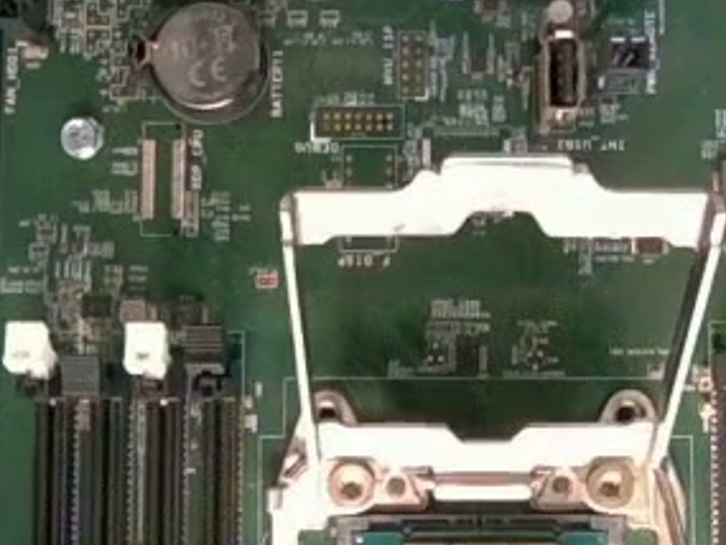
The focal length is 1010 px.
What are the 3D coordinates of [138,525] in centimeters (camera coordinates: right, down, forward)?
(-4.0, 4.6, 18.3)

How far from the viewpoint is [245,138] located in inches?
7.54

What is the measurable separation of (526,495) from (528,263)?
42mm

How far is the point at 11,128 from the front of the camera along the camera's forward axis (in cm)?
19.4

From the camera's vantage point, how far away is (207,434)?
18.2 centimetres

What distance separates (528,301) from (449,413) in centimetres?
2.5

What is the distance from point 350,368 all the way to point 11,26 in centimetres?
8.8

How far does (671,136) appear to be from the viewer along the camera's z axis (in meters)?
0.187

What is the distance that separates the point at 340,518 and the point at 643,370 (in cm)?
6.1

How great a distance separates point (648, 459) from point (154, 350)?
0.289ft

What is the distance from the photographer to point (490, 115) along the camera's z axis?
0.621 ft

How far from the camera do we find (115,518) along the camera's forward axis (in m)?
0.182

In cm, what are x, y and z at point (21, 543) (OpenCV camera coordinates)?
(-6.2, 4.9, 18.5)

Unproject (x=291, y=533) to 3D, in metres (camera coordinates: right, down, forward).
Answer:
(-0.013, 0.047, 0.181)

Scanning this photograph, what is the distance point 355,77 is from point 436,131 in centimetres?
1.8

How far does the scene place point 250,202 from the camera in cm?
19.0

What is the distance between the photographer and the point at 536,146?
18.8 cm

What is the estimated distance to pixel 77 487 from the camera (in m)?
0.185
